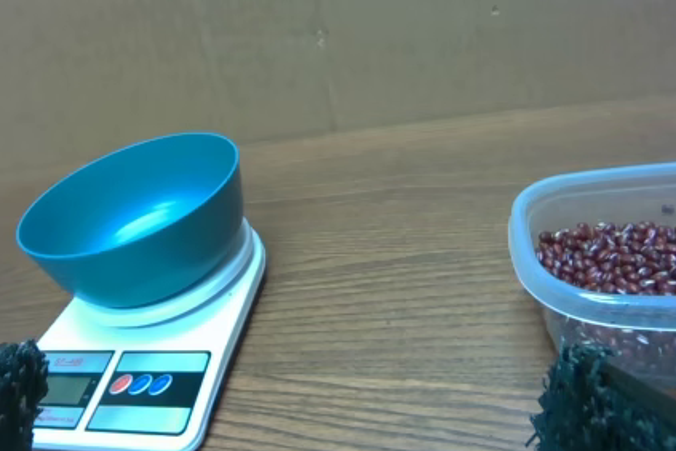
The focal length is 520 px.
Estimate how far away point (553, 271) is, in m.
0.291
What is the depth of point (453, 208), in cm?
44.6
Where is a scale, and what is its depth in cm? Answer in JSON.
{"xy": [138, 359], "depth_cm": 34.3}
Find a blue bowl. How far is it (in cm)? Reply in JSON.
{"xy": [152, 242], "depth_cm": 32.2}
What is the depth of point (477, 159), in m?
0.510
